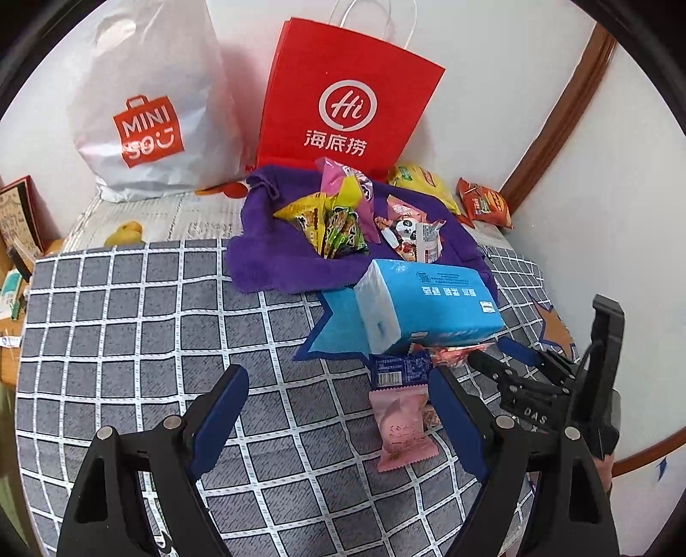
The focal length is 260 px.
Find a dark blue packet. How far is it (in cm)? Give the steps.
Location: (401, 371)
Endpoints: (397, 356), (401, 388)
Span in pixels = √((401 − 397)² + (388 − 356)²) = 32 px
Real span ≈ 2.8 cm
Depth = focal length × real span / span in pixels = 260 × 2.8 / 32 = 22.8 cm
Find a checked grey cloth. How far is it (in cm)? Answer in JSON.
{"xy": [129, 321], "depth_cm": 18.8}
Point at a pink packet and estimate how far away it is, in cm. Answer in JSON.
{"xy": [403, 433], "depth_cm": 18.6}
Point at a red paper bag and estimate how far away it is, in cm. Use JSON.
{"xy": [343, 99], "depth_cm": 29.2}
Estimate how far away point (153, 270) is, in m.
0.223
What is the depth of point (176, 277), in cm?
23.2
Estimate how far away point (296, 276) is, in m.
0.244
